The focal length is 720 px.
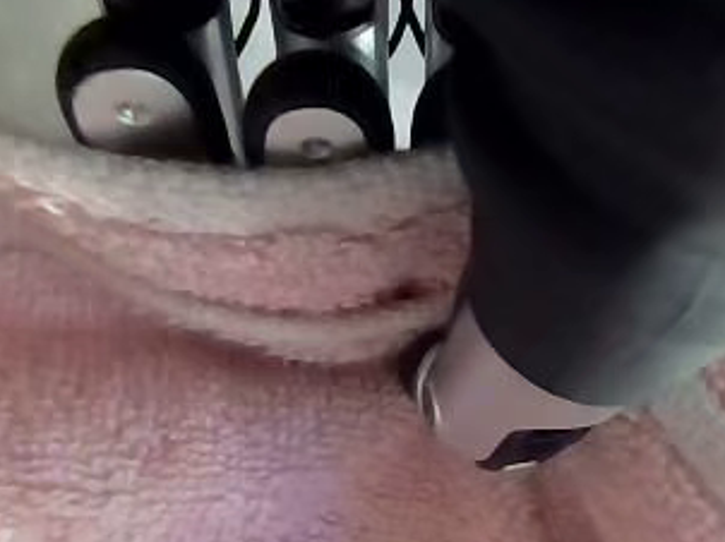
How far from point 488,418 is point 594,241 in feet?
0.160

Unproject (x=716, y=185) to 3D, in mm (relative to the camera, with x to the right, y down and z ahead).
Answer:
(28, -7, 53)

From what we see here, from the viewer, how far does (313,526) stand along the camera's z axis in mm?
136

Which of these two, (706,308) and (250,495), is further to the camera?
(250,495)

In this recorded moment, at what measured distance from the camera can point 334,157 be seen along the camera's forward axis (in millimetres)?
119

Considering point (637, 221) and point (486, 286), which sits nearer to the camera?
point (637, 221)

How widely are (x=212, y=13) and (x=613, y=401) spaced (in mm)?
75

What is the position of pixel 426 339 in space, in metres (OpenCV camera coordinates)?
(0.012, 0.013, 0.133)

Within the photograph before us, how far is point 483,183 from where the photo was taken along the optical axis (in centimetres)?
7.2

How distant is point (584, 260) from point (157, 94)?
0.071 metres

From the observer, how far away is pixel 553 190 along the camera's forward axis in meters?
0.065

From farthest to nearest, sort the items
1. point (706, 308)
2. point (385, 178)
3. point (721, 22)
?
point (385, 178)
point (706, 308)
point (721, 22)

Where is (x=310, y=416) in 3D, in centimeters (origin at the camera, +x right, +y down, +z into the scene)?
(-1.0, 2.8, 13.9)

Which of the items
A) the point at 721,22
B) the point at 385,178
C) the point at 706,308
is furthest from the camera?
the point at 385,178

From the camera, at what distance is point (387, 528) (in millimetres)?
136

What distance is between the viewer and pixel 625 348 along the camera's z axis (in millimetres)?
77

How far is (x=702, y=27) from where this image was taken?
48 mm

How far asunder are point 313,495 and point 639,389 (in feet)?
0.242

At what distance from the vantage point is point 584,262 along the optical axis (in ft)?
0.222

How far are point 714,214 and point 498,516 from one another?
0.303 ft

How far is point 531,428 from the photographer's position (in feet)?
0.334
